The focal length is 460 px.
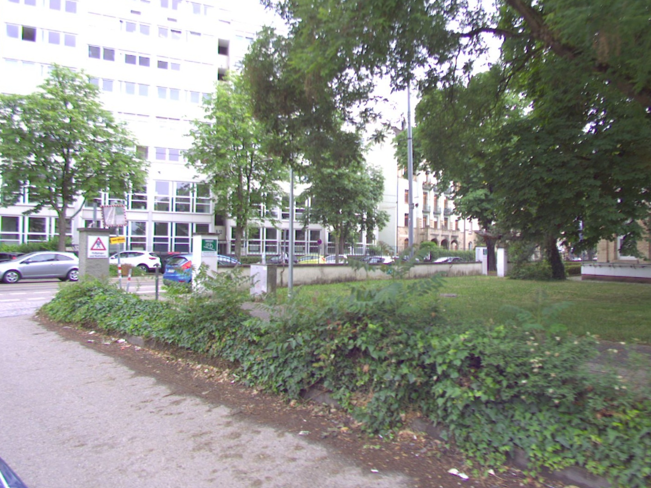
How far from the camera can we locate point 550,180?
11295 millimetres

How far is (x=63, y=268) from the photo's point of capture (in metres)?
23.1

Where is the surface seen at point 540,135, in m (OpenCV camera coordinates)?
(5.57, -2.73, 11.44)

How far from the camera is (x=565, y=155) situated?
35.3ft

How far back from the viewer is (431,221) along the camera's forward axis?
70.4 metres

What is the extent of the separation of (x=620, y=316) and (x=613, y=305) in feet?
6.32

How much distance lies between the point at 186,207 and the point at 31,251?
44.7 ft

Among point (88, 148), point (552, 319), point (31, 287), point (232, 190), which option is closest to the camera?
point (552, 319)

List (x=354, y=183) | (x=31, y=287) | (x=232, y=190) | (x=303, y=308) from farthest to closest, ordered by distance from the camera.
1. (x=232, y=190)
2. (x=354, y=183)
3. (x=31, y=287)
4. (x=303, y=308)

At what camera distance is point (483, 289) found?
15367mm

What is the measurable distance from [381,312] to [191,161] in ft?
114

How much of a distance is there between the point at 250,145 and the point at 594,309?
3182 cm

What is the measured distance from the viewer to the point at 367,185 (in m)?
24.0

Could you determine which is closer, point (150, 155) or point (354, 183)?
point (354, 183)

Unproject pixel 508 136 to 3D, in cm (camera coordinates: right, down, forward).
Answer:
(472, -270, 1149)

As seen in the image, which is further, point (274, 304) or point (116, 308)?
point (274, 304)

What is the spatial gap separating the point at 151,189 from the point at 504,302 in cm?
3886

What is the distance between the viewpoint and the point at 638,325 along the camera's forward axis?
6.94m

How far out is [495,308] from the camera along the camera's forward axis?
942cm

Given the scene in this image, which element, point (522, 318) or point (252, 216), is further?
point (252, 216)

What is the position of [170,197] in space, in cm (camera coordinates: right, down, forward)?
(-1430, -421, 4371)

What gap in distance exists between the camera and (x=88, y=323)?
8110 mm

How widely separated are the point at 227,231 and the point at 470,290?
121ft
